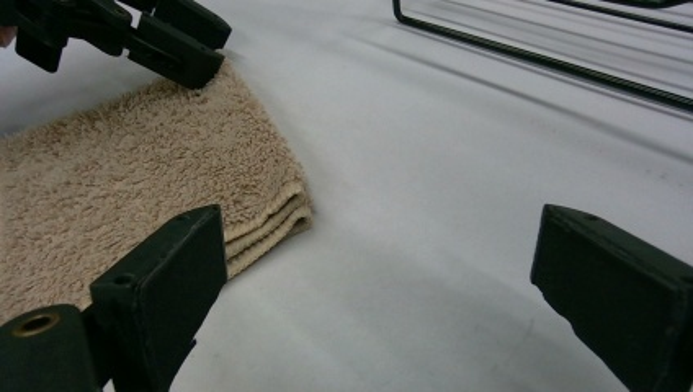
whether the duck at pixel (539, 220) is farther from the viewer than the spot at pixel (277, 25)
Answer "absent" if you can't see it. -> absent
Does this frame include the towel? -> Yes.
